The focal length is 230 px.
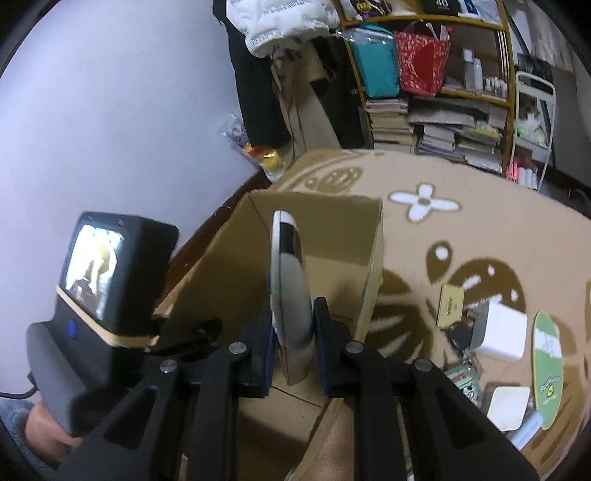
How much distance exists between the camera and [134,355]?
77mm

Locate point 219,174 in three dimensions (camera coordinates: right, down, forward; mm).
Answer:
(-401, -369, 1114)

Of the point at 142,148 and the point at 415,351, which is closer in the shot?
the point at 415,351

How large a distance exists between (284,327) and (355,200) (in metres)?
0.132

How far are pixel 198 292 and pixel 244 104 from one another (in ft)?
3.075

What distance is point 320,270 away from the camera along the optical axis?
28.0 centimetres

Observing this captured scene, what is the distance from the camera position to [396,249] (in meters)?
0.267

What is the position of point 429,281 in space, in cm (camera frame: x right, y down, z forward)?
(15.2, 4.2, 22.5)

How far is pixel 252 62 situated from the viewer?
0.695m

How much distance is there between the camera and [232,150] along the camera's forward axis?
111.1 cm

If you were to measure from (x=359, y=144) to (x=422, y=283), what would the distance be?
1.004 m

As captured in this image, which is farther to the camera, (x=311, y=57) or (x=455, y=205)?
(x=311, y=57)

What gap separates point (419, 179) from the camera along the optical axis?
33.8 cm

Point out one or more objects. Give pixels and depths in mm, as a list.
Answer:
- remote control (290, 296): 94 mm

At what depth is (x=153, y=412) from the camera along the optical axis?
0.139ft

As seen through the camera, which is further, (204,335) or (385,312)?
(385,312)

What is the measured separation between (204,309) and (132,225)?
0.466 ft

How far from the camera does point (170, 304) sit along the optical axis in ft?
1.176
